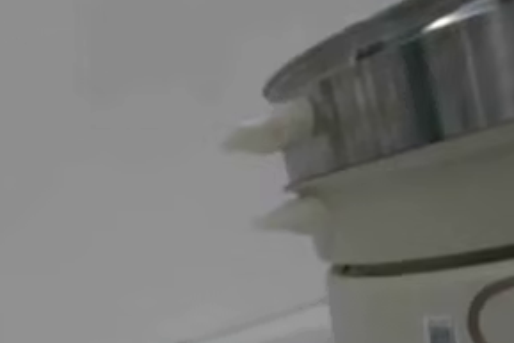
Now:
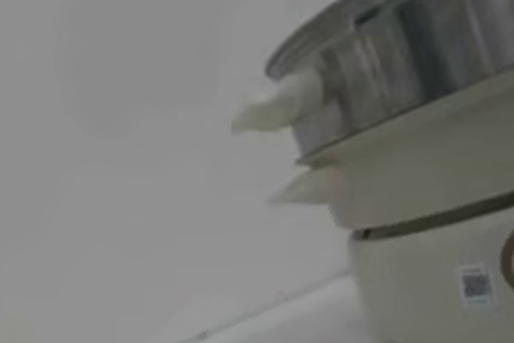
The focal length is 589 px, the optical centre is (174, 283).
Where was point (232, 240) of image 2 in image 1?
[220, 254]
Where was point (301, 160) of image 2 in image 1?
[289, 187]
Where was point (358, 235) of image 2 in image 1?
[337, 269]
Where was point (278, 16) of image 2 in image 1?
[293, 37]
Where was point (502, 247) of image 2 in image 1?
[471, 303]
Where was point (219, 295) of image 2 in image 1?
[201, 308]
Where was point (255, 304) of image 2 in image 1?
[236, 321]
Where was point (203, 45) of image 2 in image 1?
[215, 56]
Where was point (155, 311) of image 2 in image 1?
[136, 316]
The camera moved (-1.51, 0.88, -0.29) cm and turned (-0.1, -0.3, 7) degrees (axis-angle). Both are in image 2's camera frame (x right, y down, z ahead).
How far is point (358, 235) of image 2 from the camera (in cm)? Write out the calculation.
Same point in image 1: (337, 269)
Lens distortion: small
Without the rotation = (337, 269) rotated by (0.1, 0.3, -7) degrees = (337, 248)
Parallax in x = 337 - 358 = -21 px
Pixels from centre = 337 - 174 = 163 px
Depth = (focal length × move right - pixels from centre × move ahead) / parallax = (589 × (-1.51) - 163 × (-0.29)) / (-21) = (-889.39 - (-47.27)) / (-21) = -842.12 / (-21) = 40.1 cm
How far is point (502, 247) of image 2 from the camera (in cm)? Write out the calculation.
Same point in image 1: (471, 303)
Lens distortion: small
Without the rotation = (471, 303) rotated by (0.1, 0.3, -7) degrees = (475, 265)
Parallax in x = 475 - 502 = -27 px
Pixels from centre = 475 - 174 = 301 px
Depth = (focal length × move right - pixels from centre × move ahead) / parallax = (589 × (-1.51) - 301 × (-0.29)) / (-27) = (-889.39 - (-87.29)) / (-27) = -802.1 / (-27) = 29.7 cm
